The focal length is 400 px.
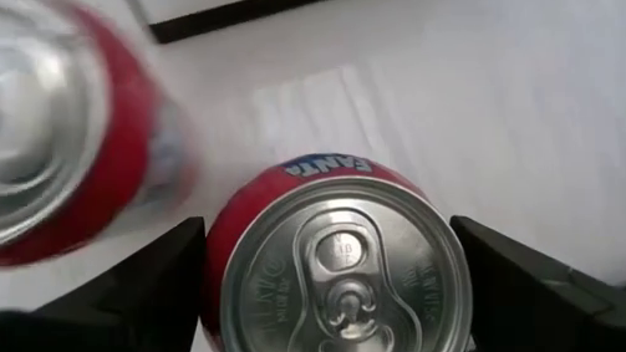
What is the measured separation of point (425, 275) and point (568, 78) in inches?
7.64

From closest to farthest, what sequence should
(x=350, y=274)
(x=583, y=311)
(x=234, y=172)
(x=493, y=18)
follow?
1. (x=583, y=311)
2. (x=350, y=274)
3. (x=234, y=172)
4. (x=493, y=18)

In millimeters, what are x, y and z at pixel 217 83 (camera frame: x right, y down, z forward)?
(-46, -44, 192)

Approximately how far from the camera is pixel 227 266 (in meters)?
0.08

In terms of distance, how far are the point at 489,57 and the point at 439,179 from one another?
0.07m

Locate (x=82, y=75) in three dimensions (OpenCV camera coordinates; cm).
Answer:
(-4.3, -1.9, 7.2)

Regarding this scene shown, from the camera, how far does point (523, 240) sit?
216 mm

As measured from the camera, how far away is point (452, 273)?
8.4 cm

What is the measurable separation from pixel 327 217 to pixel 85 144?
0.156 ft

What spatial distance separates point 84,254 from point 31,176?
129 mm

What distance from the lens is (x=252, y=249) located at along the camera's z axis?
0.08 meters

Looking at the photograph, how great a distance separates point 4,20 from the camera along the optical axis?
0.07m

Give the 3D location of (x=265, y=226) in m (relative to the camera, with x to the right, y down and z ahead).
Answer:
(-0.010, 0.010, 0.080)

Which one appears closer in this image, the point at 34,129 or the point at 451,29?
the point at 34,129

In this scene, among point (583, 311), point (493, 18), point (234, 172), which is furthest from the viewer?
point (493, 18)

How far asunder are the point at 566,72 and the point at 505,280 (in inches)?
7.51

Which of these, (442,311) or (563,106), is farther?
(563,106)

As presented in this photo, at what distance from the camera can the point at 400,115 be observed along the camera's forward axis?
20.6 cm

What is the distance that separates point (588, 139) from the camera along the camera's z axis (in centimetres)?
22.3

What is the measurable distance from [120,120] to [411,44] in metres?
0.17

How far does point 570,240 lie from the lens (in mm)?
221

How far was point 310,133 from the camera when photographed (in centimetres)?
19.9
